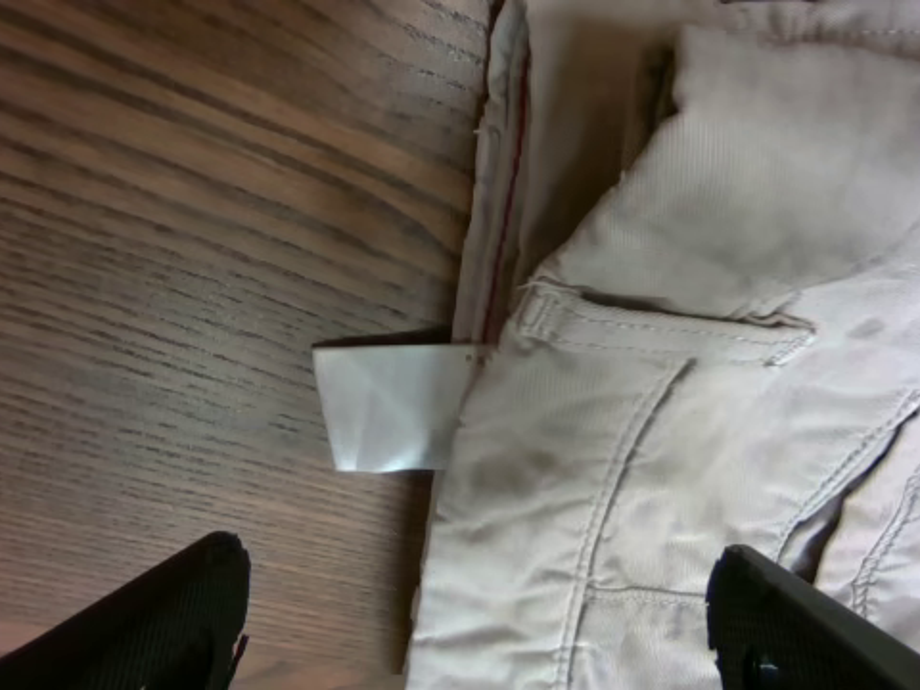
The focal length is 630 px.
- fingers to the cloth at column 784, row 380 forward along the approach axis: 0.07m
